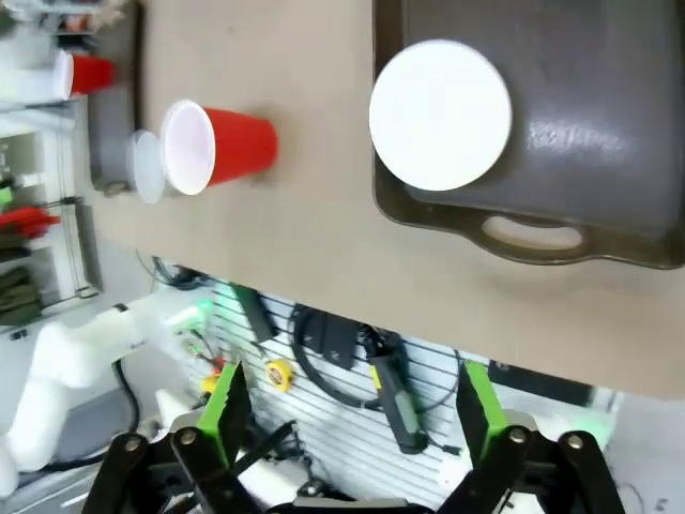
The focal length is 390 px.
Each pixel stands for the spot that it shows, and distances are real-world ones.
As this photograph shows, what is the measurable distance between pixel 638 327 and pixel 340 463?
0.67 m

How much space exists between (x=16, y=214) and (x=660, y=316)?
436.3 centimetres

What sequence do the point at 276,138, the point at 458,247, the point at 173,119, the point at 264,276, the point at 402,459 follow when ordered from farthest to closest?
the point at 402,459, the point at 264,276, the point at 276,138, the point at 173,119, the point at 458,247

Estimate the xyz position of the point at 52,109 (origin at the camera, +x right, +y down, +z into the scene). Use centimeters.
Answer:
(-275.4, -147.8, 274.1)

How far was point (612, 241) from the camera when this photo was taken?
0.831 ft

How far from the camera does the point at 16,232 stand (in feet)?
9.55

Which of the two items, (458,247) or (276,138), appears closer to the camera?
(458,247)

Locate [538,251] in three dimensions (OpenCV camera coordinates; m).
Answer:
(0.154, -0.011, 0.280)

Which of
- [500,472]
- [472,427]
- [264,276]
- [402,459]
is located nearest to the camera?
[500,472]

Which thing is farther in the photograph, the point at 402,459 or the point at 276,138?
the point at 402,459

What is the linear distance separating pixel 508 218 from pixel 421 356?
31.6cm

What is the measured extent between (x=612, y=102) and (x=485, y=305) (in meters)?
0.21

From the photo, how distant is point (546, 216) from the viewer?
29.2 cm

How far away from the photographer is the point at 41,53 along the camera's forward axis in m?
2.39

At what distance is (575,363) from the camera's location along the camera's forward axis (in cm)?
30.5

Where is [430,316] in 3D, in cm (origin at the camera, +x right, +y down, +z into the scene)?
(8.9, 5.1, 38.6)

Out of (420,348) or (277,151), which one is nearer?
(277,151)

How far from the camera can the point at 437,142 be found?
0.910 feet

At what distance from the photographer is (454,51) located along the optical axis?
0.806 feet

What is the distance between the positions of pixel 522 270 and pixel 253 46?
40.2 cm

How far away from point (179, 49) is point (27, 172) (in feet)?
11.85

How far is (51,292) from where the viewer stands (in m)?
3.39

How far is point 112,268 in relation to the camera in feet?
10.75
